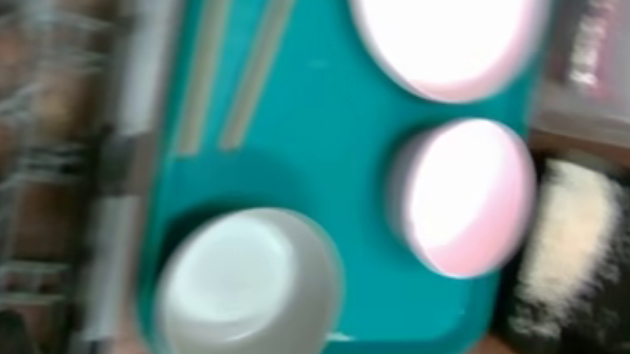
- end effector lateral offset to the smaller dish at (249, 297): Left by 3.2 cm
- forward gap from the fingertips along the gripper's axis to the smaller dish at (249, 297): 23.4 cm
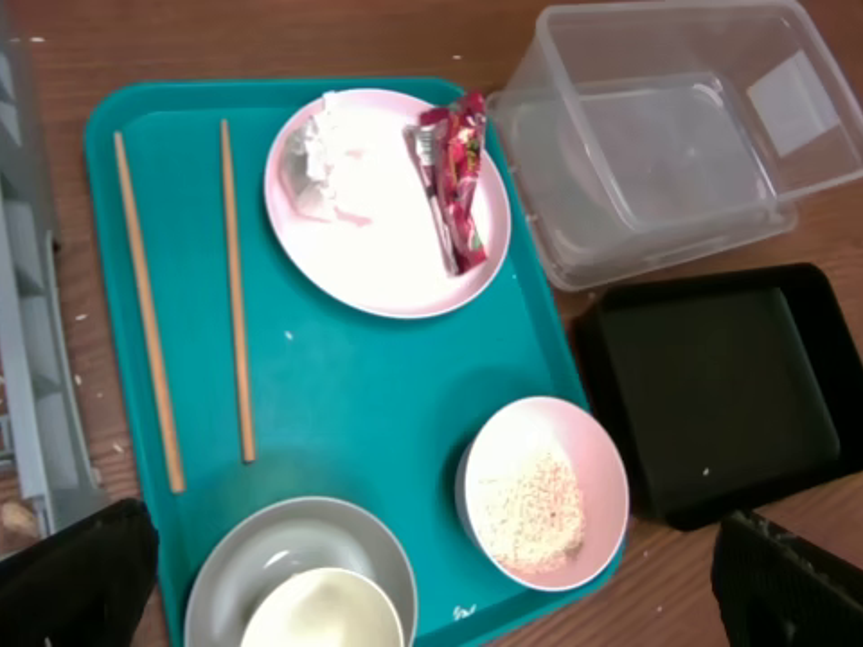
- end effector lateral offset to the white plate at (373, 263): Left by 4.6 cm
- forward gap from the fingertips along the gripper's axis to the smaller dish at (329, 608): 11.4 cm
